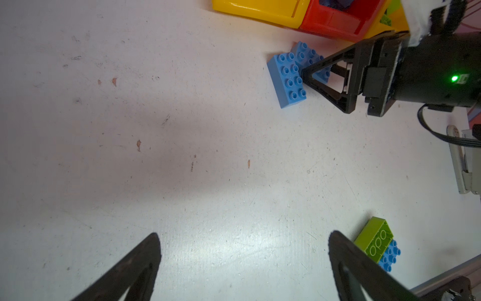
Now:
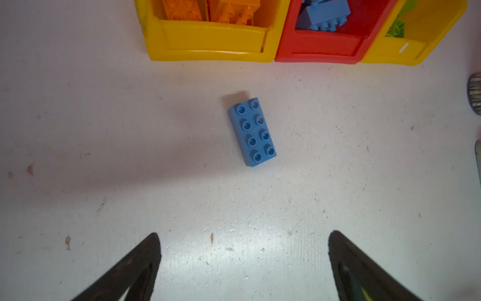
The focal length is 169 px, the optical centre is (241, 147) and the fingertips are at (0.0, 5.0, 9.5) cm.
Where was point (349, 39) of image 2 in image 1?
[353, 19]
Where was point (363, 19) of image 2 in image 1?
[363, 7]
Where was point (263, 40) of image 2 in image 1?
[296, 6]
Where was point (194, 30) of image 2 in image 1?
out of view
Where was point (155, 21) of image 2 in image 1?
out of view
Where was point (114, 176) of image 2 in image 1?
[176, 99]
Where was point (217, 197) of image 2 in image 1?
[253, 131]
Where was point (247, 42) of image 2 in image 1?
[284, 5]
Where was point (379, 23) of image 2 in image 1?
[377, 9]
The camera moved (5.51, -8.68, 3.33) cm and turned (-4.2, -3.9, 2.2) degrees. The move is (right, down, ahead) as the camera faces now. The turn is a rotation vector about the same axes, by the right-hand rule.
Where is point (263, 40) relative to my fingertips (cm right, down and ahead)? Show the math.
Match in image 1: (296, 6)
Lens distortion: small, but non-square pixels can throw off triangulation
Depth ≈ 16.3 cm
Right of the camera ≈ 2.2 cm
Down from the camera ≈ -9.8 cm
Offset = (right, down, depth) - fingertips = (2.2, -9.8, 16.3) - (0.0, 5.0, 9.5) = (2.2, -14.8, 6.8) cm
Between the fingers? no
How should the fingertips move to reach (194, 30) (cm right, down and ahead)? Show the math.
Match in image 1: out of view, so can't triangulate
Depth ≈ 14.3 cm
Right of the camera ≈ -4.0 cm
Down from the camera ≈ -9.3 cm
Offset = (right, down, depth) - fingertips = (-4.0, -9.3, 14.3) - (0.0, 5.0, 9.5) = (-4.0, -14.3, 4.8) cm
Between the fingers? no
